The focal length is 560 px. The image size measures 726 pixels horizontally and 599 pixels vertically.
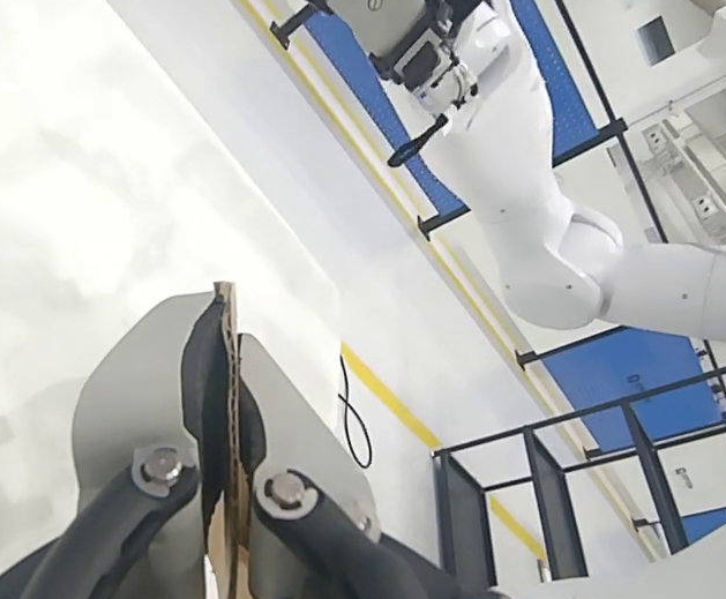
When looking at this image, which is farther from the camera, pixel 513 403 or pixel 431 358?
pixel 513 403

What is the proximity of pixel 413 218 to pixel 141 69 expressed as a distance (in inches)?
119.52

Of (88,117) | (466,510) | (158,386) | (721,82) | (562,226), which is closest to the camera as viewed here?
(158,386)

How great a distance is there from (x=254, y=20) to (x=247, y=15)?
61mm

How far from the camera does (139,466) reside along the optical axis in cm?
8.3

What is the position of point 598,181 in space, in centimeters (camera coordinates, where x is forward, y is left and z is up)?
(384.2, -142.0, 71.5)

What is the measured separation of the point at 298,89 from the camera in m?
2.92

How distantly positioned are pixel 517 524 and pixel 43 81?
2.90 m

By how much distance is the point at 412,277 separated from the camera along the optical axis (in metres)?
3.12

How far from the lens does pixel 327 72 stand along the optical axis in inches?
124.09

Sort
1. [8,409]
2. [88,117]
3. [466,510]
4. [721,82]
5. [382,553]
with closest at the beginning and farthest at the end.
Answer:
[382,553], [8,409], [88,117], [466,510], [721,82]

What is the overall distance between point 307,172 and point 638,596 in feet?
7.37

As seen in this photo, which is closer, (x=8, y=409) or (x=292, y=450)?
(x=292, y=450)

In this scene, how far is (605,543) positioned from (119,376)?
416.8cm

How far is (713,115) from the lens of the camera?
18.434ft

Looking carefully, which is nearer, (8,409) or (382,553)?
(382,553)

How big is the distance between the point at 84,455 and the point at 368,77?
3315mm

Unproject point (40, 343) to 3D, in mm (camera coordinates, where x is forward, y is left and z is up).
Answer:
(329, 210, -27)

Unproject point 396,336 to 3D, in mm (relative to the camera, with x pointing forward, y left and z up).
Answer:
(2610, -146, -169)

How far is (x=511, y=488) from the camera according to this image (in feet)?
9.52

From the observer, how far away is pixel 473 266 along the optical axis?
386.2cm

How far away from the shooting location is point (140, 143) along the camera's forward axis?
521mm

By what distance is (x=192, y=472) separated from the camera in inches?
3.39
